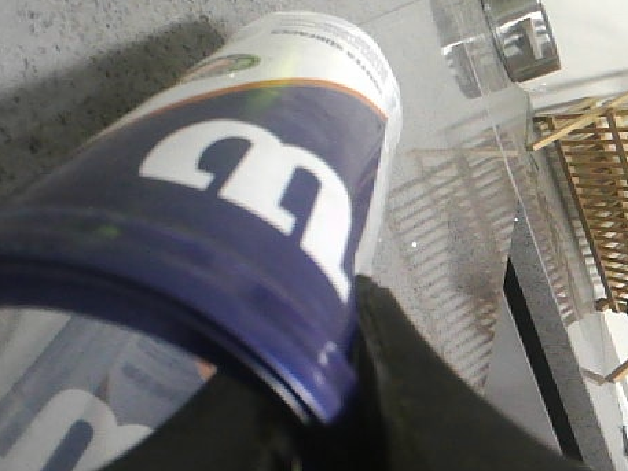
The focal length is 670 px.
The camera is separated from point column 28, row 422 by 13.9 cm.
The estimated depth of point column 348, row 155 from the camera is 13.5 cm.
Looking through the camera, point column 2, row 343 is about 14.0 cm away.
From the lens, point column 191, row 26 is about 25.5 cm away.
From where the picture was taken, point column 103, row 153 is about 10.9 cm away.
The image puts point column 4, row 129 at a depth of 16.6 cm.
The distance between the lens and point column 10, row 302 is 8.3 cm.
